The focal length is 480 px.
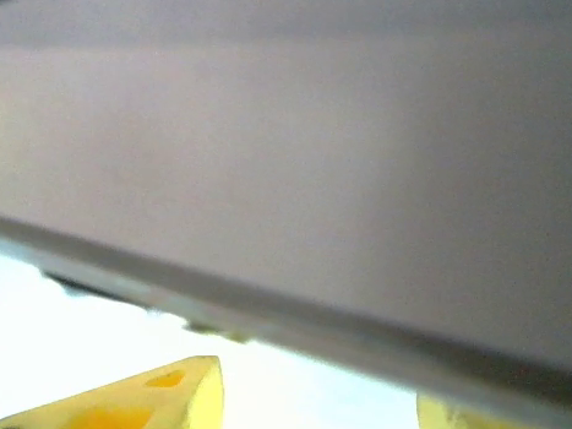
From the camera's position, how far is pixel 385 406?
4.15 inches

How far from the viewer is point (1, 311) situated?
173 mm

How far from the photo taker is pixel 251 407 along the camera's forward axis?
0.12m

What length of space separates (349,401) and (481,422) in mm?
38

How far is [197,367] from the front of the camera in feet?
0.28

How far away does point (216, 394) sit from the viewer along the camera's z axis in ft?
0.29

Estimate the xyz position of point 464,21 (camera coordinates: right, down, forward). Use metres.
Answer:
(0.042, -0.045, 0.109)

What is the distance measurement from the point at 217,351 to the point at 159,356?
20 mm

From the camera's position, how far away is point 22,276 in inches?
6.65

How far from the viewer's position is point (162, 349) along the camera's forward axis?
0.14 m

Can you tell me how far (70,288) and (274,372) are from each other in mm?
78

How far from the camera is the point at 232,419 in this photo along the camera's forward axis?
125mm

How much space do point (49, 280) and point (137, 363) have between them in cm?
4.6

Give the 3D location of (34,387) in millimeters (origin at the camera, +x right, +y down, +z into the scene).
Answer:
(-82, 57, 162)

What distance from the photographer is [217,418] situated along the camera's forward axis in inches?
3.53

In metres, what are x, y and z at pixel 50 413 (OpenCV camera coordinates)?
(-0.033, 0.028, 0.070)
